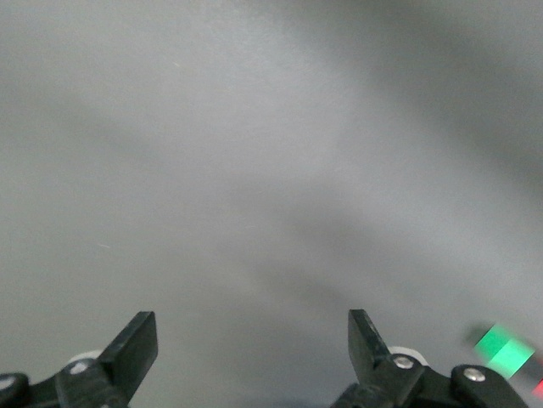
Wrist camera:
[request] Report the depth value at the point at x=241, y=348. (in inches) Digits only.
[reply] 18.8
[request] Not the pixel distance, the real one: how far is the point at x=141, y=113 from the point at x=236, y=53, in inches? Digits only.
[reply] 5.5
[request] how far away is the green cube @ x=502, y=350 from the point at x=62, y=159
(in inches) Digits only. (Use "none" if it's out of view.)
[reply] 25.2
